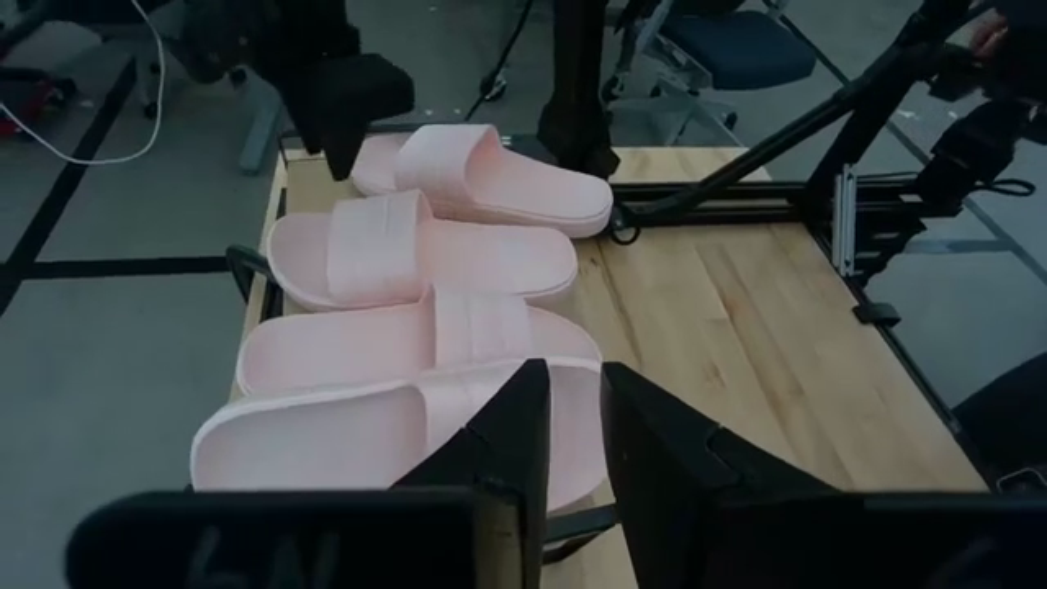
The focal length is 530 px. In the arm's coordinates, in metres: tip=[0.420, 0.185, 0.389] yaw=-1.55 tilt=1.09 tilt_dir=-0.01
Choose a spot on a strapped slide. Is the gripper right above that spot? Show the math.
Strapped slide: pixel (357, 259)
Spot straight below the gripper: below the image
Error right in the image ~ -0.130 m
Error up in the image ~ 0.239 m
Image right, in the arm's axes = (cos(yaw), sin(yaw)) = (cos(-1.55), sin(-1.55)) = (0.021, -1.000)
Image up, in the arm's axes = (-sin(yaw), cos(yaw)) = (1.000, 0.021)
Move = error right * image right + error up * image up = -0.130 * (0.021, -1.000) + 0.239 * (1.000, 0.021) = (0.236, 0.135) m
Goal = tip + move = (0.420, 0.185) + (0.236, 0.135) = (0.656, 0.320) m
Length of the move = sqrt(0.236**2 + 0.135**2) = 0.272 m
Lined up (within 0.02 m)? 0.272 >= 0.02, so no
